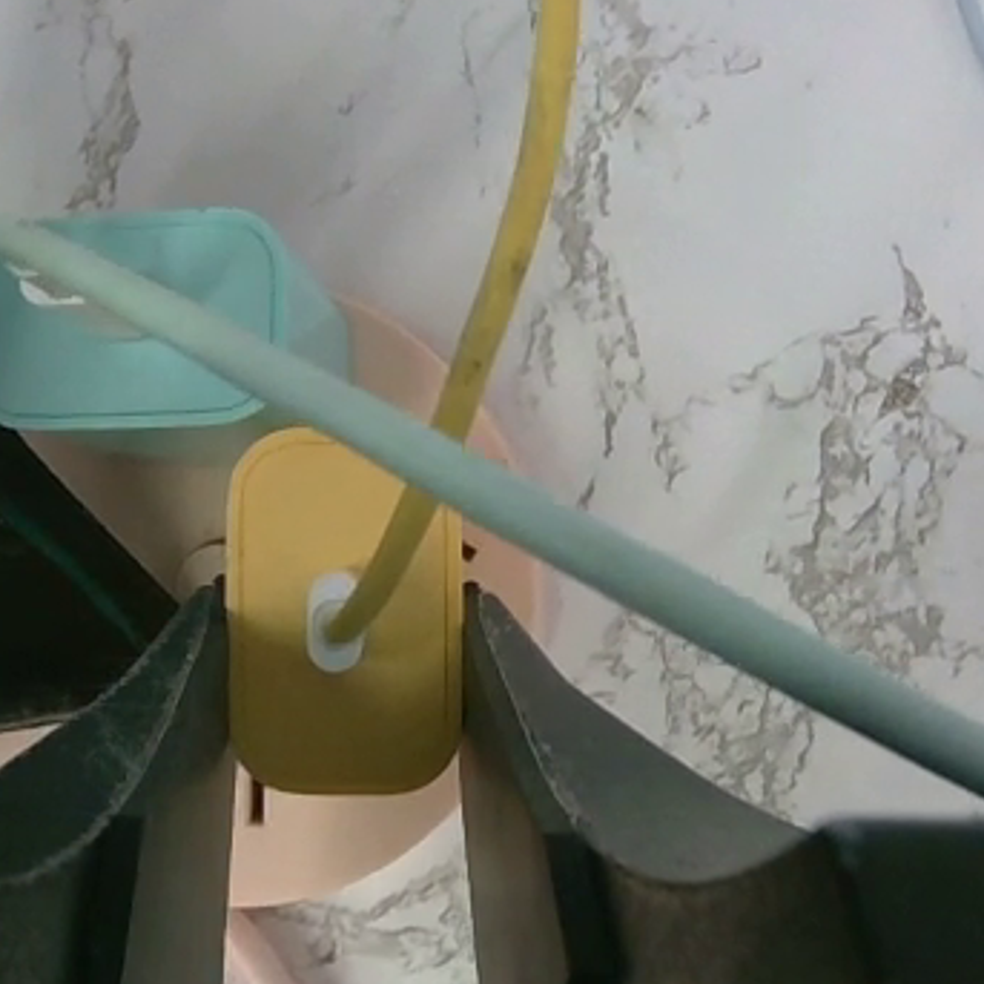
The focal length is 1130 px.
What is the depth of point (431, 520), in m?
0.137
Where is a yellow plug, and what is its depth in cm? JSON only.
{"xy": [328, 718], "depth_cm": 13.5}
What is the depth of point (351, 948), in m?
0.199
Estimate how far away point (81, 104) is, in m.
0.227
